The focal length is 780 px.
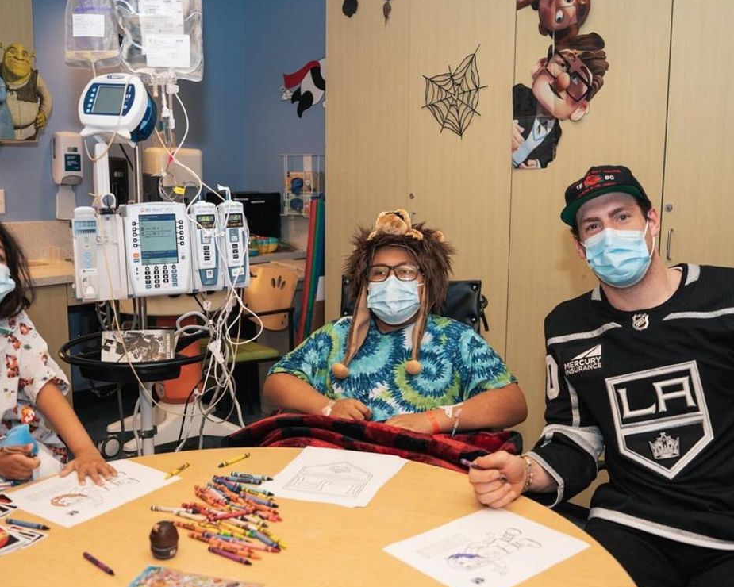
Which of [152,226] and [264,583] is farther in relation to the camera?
[152,226]

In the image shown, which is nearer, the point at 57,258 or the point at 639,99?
the point at 639,99

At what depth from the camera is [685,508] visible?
163 centimetres

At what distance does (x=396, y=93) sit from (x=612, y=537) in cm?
255

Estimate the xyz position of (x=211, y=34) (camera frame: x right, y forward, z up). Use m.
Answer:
(-1.03, 5.19, 1.72)

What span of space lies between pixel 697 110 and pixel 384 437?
1.79 m

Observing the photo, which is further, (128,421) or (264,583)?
(128,421)

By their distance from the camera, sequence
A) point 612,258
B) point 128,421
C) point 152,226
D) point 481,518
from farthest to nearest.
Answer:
point 128,421 > point 152,226 > point 612,258 > point 481,518

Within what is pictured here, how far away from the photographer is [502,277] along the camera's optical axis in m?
3.41

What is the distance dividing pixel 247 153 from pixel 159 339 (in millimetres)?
3253

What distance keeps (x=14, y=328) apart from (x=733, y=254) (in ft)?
7.72

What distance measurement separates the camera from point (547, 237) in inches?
128

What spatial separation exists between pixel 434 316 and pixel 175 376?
2.71 feet

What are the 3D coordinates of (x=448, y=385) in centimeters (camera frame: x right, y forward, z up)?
(23, 218, -26)

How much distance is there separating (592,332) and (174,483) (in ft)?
3.23

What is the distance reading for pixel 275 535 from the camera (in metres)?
1.33

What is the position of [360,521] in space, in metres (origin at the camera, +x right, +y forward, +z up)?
(-0.01, 1.40, -0.41)

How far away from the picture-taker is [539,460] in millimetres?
1674

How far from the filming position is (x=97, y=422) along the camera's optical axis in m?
4.25

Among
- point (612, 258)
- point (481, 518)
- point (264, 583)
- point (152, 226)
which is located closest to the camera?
point (264, 583)

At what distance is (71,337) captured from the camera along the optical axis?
14.4 ft

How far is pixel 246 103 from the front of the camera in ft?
17.7

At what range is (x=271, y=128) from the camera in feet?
17.2
